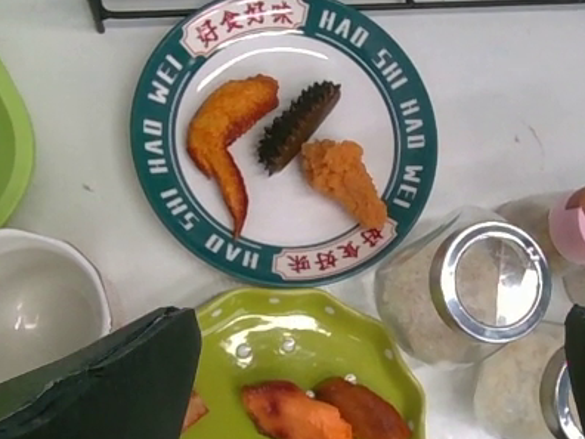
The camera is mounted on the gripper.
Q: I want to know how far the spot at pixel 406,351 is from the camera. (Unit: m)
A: Roughly 0.393 m from the viewpoint.
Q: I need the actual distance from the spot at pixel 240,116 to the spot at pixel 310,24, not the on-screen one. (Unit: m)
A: ~0.088 m
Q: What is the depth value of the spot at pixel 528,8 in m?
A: Roughly 0.491 m from the viewpoint.
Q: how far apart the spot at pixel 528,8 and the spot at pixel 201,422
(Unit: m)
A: That's roughly 0.390 m.
